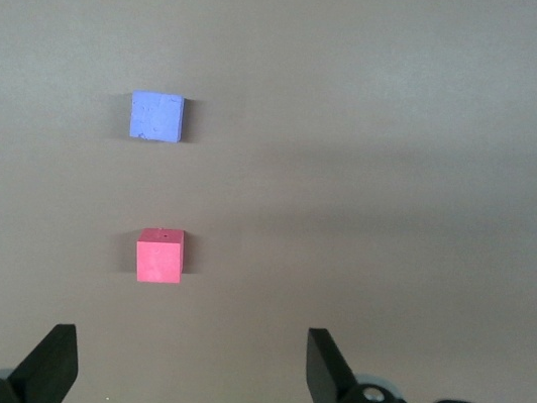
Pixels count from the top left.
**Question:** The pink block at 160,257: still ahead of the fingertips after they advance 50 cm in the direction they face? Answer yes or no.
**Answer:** no

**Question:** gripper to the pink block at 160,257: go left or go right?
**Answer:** left

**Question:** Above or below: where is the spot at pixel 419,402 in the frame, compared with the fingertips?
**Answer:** below

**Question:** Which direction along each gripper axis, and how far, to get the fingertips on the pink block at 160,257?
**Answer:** left 6.7 cm, down 4.5 cm, forward 37.0 cm

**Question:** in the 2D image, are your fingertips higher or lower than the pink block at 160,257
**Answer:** lower

